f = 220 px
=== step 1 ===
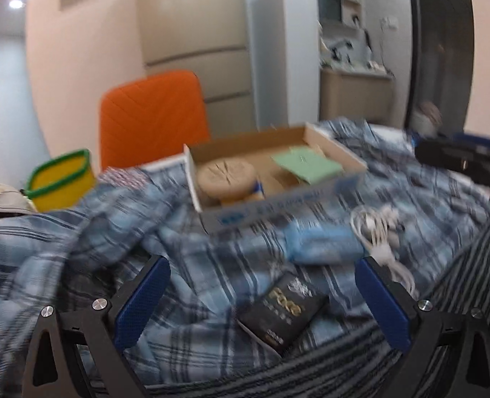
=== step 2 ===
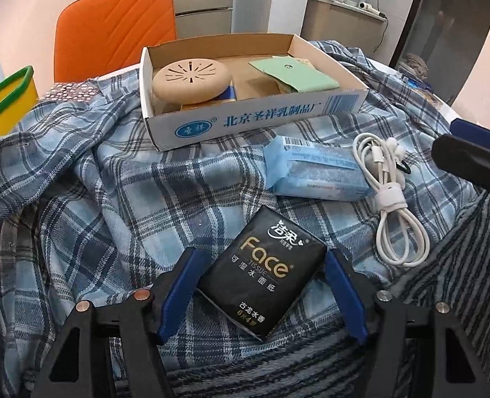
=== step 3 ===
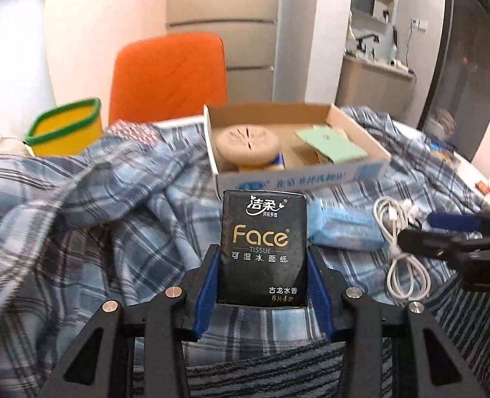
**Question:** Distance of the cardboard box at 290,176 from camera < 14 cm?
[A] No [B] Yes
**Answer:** A

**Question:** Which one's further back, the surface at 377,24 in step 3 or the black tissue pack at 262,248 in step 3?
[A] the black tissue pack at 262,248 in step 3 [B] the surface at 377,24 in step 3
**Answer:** B

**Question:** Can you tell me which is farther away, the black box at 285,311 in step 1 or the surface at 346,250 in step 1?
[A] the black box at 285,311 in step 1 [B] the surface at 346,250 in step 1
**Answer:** B

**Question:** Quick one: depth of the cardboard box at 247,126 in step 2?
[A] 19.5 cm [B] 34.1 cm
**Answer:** A

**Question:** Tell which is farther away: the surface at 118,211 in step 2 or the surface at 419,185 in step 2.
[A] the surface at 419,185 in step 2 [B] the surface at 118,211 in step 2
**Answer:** A

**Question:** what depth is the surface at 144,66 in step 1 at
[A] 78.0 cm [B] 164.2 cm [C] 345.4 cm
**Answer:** A

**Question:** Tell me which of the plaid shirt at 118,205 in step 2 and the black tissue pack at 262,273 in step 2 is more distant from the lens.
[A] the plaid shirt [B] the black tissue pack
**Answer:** A

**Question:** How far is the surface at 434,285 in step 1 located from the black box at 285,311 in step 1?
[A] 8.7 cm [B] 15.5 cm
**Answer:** B

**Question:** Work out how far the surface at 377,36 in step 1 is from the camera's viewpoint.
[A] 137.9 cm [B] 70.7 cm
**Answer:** A

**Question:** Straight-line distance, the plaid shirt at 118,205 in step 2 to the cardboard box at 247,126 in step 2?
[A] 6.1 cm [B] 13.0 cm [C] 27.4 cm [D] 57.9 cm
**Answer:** B

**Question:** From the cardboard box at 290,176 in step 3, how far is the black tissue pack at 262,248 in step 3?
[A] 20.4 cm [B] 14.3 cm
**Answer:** B

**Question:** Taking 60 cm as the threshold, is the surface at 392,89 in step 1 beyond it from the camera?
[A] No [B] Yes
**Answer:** B

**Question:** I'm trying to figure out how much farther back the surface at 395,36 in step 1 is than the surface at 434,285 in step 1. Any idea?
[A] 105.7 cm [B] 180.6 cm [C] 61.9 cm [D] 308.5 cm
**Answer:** A

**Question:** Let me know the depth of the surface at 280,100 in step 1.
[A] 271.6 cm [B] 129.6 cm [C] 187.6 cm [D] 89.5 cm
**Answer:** B

